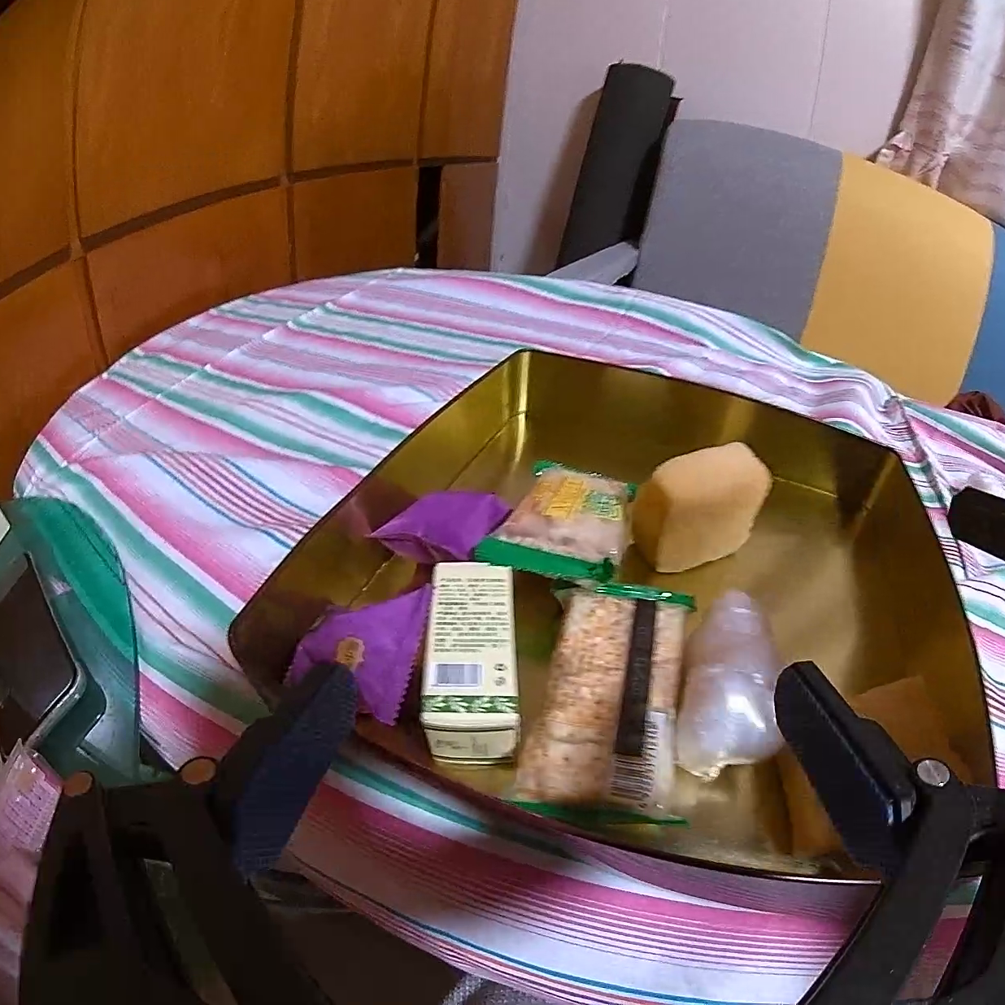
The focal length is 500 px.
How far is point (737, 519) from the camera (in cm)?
24.3
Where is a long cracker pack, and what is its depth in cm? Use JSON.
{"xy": [610, 697], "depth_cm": 15.9}
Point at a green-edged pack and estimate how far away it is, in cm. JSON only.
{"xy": [569, 518], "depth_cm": 21.6}
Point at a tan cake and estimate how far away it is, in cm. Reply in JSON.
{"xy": [703, 518], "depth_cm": 22.9}
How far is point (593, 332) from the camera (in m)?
0.486
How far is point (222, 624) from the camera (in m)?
0.193
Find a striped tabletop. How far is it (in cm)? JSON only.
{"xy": [260, 388], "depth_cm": 35.7}
